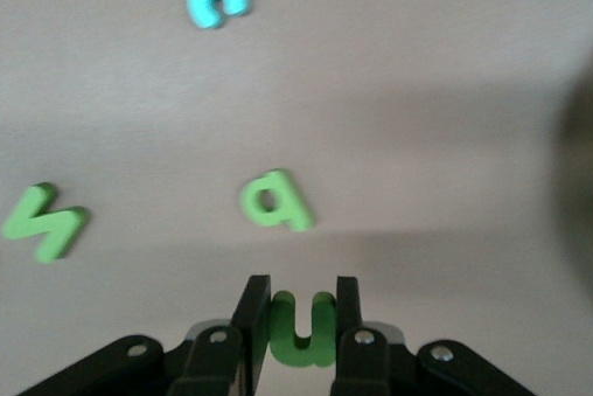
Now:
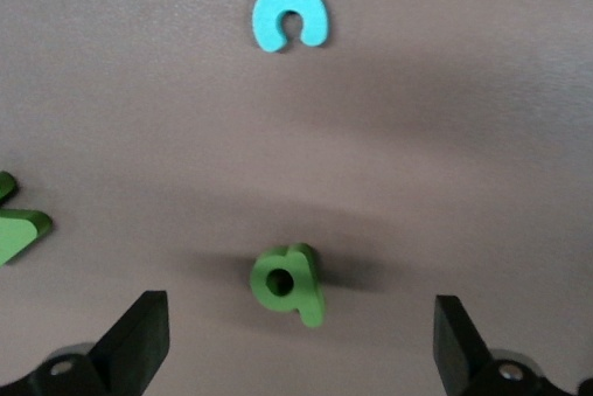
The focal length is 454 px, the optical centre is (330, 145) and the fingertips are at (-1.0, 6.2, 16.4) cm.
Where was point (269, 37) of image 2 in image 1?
[204, 18]
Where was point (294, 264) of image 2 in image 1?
[274, 182]
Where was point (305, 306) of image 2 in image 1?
[292, 215]
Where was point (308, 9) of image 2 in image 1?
out of view
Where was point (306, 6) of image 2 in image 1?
out of view
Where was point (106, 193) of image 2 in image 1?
[122, 175]
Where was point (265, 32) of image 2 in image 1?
[201, 12]
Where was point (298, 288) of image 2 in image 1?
[282, 200]
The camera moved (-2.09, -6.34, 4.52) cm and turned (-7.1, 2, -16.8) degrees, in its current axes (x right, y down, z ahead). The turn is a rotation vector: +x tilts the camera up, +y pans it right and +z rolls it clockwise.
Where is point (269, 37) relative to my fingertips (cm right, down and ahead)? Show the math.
Same point in image 1: (204, 18)
Lens distortion: small
Without the rotation = (204, 18) rotated by (7.1, -2, 16.8) degrees = (234, -82)
Disparity in y = -82 - 37 = -119 px
Pixels from centre = -82 - 145 = -227 px
Depth = (focal length · move down - pixels from centre · move ahead) / disparity = (454 · (-6.34) - (-227) · 4.52) / (-119) = (-2878.36 - (-1026.04)) / (-119) = -1852.32 / (-119) = 15.6 cm
Right of the camera = (x - centre x) · depth / focal length = (269 - 330) · 15.6 / 454 = -2.1 cm
Down from the camera = (y - centre y) · depth / focal length = (37 - 145) · 15.6 / 454 = -3.7 cm
From the fingertips = (right, down, depth) - fingertips = (-2.1, -3.7, 15.6) - (-1.0, 6.2, 16.4) = (-1.1, -9.9, -0.8) cm
Between the fingers? no
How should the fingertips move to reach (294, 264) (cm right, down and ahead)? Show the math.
Same point in image 1: (274, 182)
Lens distortion: small
Without the rotation = (274, 182) rotated by (7.1, -2, 16.8) degrees = (258, 106)
Disparity in y = 106 - 264 = -158 px
Pixels from centre = 106 - 145 = -39 px
Depth = (focal length · move down - pixels from centre · move ahead) / disparity = (454 · (-6.34) - (-39) · 4.52) / (-158) = (-2878.36 - (-176.28)) / (-158) = -2702.08 / (-158) = 17.1 cm
Right of the camera = (x - centre x) · depth / focal length = (294 - 330) · 17.1 / 454 = -1.4 cm
Down from the camera = (y - centre y) · depth / focal length = (264 - 145) · 17.1 / 454 = 4.5 cm
From the fingertips = (right, down, depth) - fingertips = (-1.4, 4.5, 17.1) - (-1.0, 6.2, 16.4) = (-0.4, -1.7, 0.7) cm
Between the fingers? maybe
